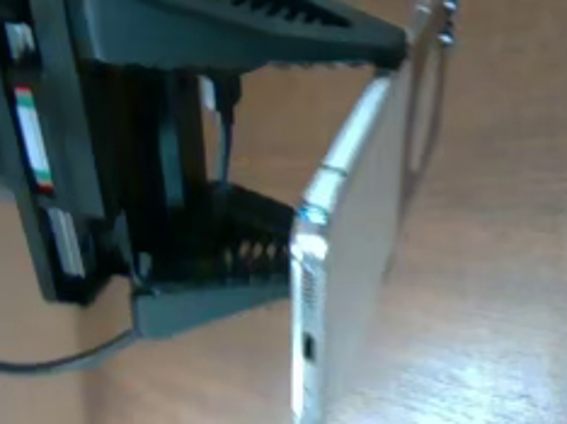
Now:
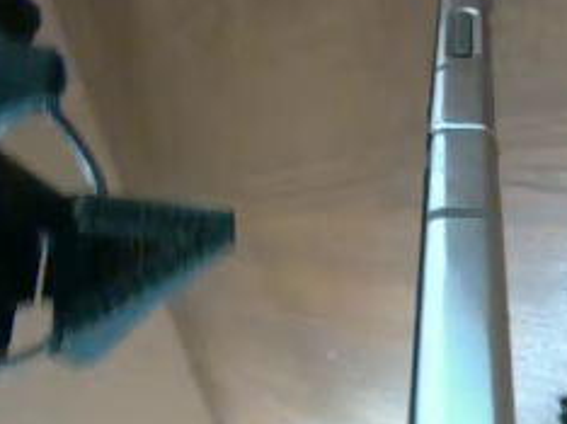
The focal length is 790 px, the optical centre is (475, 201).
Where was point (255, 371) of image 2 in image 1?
[178, 376]
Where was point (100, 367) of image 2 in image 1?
out of view
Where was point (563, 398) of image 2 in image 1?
out of view
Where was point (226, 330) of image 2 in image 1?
hidden
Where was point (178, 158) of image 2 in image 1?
hidden
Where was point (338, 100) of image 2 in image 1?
hidden
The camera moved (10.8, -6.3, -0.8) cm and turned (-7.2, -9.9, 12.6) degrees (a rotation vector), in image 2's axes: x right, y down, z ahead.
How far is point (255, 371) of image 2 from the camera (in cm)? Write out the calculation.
Same point in image 1: (178, 376)
Lens distortion: small
Corrected for the turn = (178, 376) rotated by (7.2, 9.9, -12.6) degrees = (361, 311)
Disparity in x = 361 - 255 = 106 px
Pixels from centre = 361 - 475 = -114 px
Depth = (focal length × move right - pixels from centre × move ahead) / disparity = (790 × 10.8 - (-114) × (-0.8)) / 106 = (8532 - 91.2) / 106 = 8440.8 / 106 = 79.6 cm
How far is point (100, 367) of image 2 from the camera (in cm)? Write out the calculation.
Same point in image 1: out of view, so can't triangulate
Depth ≈ 96.3 cm
